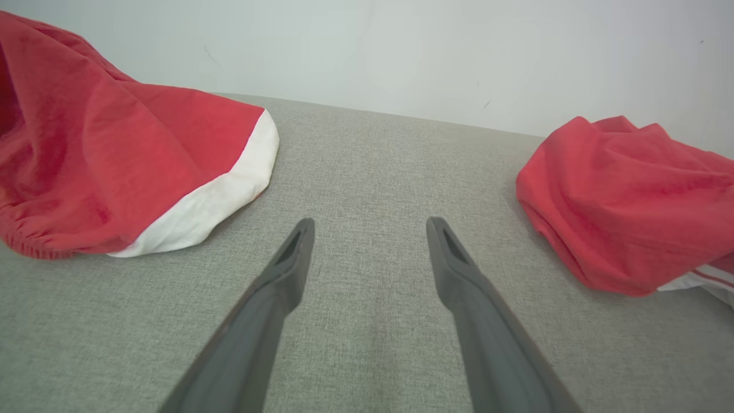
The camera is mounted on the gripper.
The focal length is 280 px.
Q: Depth order question: does the spot at 260,128 come after the spot at 548,165 going away from the camera? Return JSON.
A: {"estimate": true}
Q: Depth order question: does the spot at 297,170 come after the spot at 219,279 going away from the camera? Return JSON.
A: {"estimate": true}
Q: Depth order question: does the spot at 67,58 come after the spot at 282,284 going away from the camera? Return JSON.
A: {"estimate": true}
Q: How far is the spot at 172,365 from the spot at 282,284? (Unit: metres) Return JSON.
A: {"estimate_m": 0.12}
